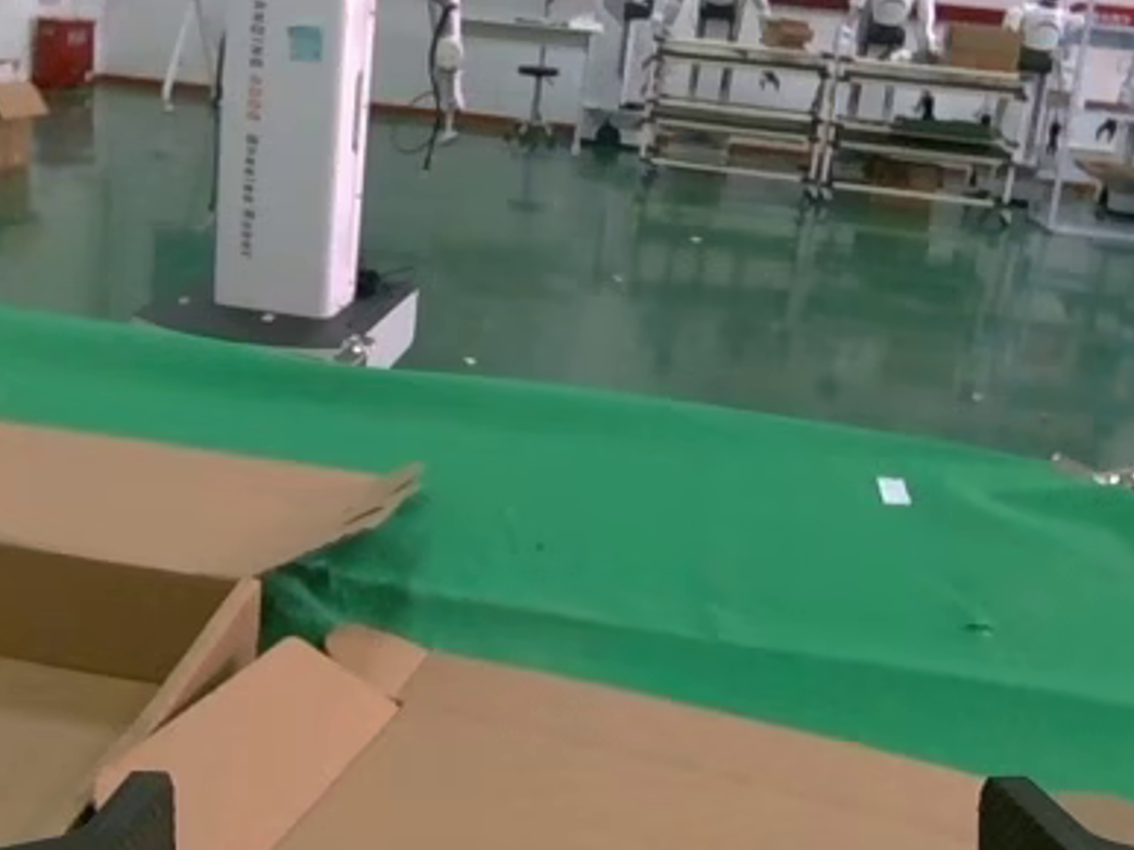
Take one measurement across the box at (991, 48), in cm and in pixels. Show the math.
Actual span ~ 34.4 cm
Edges: (947, 42), (1019, 52)
Span in pixels = sqrt((1019 - 947)**2 + (52 - 42)**2) = 73 px
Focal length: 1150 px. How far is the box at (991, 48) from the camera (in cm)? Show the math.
Depth = focal length * actual span / span in pixels = 1150 * 34.4 / 73 = 541.9 cm
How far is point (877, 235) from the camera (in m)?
5.17
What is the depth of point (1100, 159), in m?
5.68
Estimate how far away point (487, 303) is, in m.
3.78
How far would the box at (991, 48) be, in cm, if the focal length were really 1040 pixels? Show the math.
Depth = focal length * actual span / span in pixels = 1040 * 34.4 / 73 = 490.1 cm
